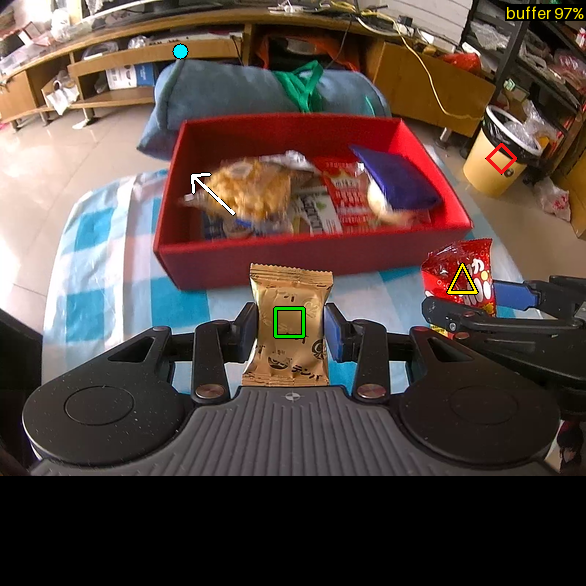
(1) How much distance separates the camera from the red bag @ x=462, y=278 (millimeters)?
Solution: approx. 161 mm
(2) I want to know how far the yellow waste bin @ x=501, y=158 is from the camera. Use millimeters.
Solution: approx. 662 mm
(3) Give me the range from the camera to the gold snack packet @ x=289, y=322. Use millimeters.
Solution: approx. 142 mm
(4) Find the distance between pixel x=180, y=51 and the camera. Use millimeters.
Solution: approx. 602 mm
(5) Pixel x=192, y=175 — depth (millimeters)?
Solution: approx. 276 mm
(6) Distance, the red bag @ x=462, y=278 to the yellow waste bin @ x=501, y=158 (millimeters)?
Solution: approx. 815 mm
